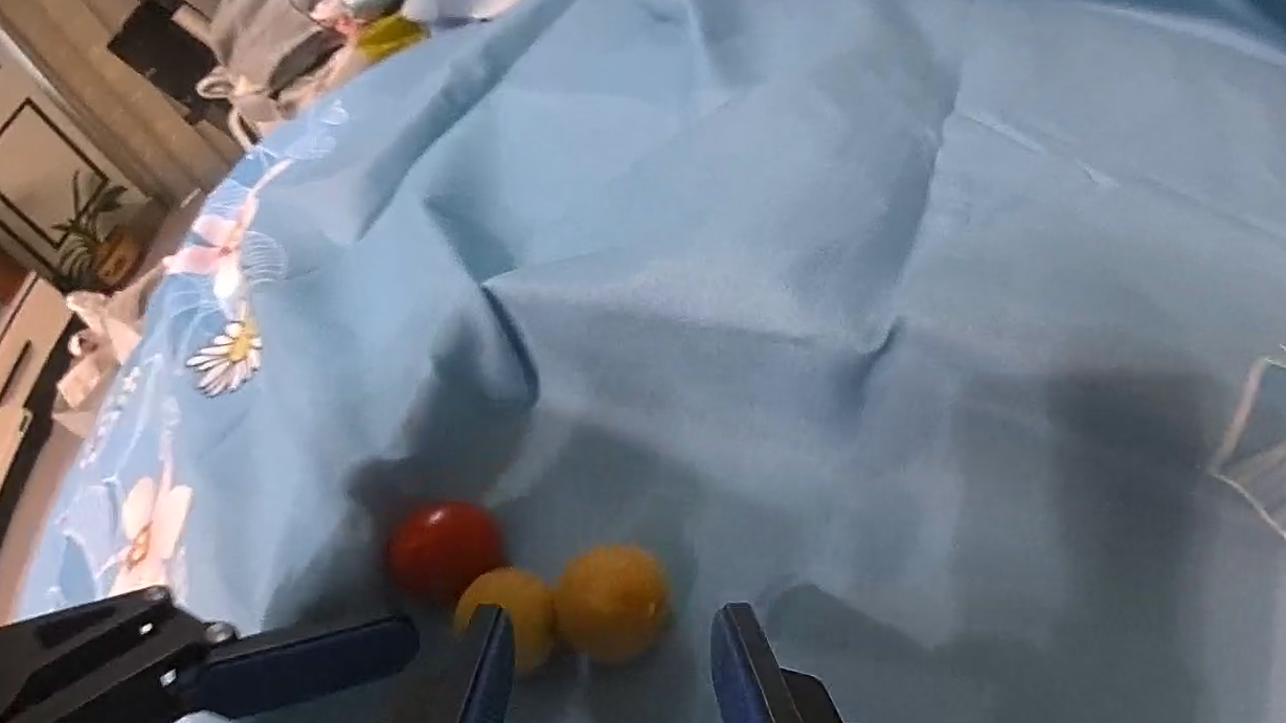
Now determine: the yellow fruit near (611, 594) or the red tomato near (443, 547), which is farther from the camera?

The red tomato.

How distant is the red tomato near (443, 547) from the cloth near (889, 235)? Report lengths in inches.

About 5.4 inches.

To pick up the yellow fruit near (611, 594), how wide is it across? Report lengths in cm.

About 2.5 centimeters.

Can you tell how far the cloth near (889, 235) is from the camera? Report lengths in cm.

About 14.6 centimeters.

